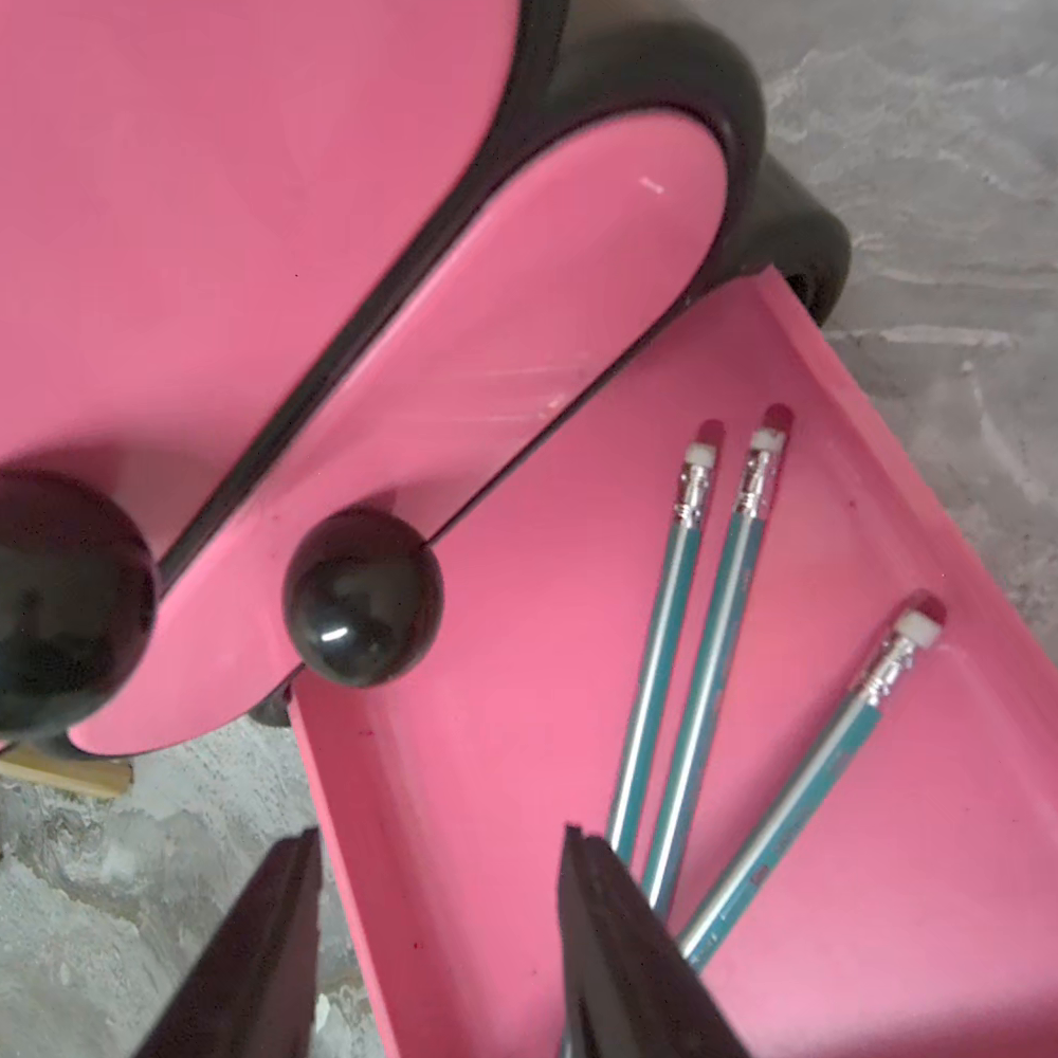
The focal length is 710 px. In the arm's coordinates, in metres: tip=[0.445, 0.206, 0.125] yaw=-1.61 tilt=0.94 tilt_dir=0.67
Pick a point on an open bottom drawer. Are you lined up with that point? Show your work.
Open bottom drawer: at (952, 886)
Going straight down, the gripper lands at: (736, 766)
Gap right in the picture ≈ 0.041 m
Gap up in the picture ≈ -0.015 m
Picture right, in the arm's axes = (cos(yaw), sin(yaw)) = (cos(-1.61), sin(-1.61)) = (-0.039, -0.999)
Picture up, in the arm's axes = (-sin(yaw), cos(yaw)) = (0.999, -0.039)
Move = gap right × picture right + gap up × picture up = 0.041 × (-0.039, -0.999) + (-0.015) × (0.999, -0.039) = (-0.017, -0.040) m
Goal = tip + move = (0.445, 0.206) + (-0.017, -0.040) = (0.428, 0.166) m
Length of the move = √((-0.017)² + (-0.040)²) = 0.043 m
Lined up (within 0.02 m)? 0.043 ≥ 0.02, so no
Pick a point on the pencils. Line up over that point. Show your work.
Pencils: at (712, 668)
Going straight down, the gripper lands at: (736, 766)
Gap right in the picture ≈ -0.002 m
Gap up in the picture ≈ 0.022 m
Picture right, in the arm's axes = (cos(yaw), sin(yaw)) = (cos(-1.61), sin(-1.61)) = (-0.039, -0.999)
Picture up, in the arm's axes = (-sin(yaw), cos(yaw)) = (0.999, -0.039)
Move = gap right × picture right + gap up × picture up = -0.002 × (-0.039, -0.999) + 0.022 × (0.999, -0.039) = (0.022, 0.001) m
Goal = tip + move = (0.445, 0.206) + (0.022, 0.001) = (0.467, 0.207) m
Length of the move = √(0.022² + 0.001²) = 0.022 m
Lined up already (within 0.02 m)? 0.022 ≥ 0.02, so no
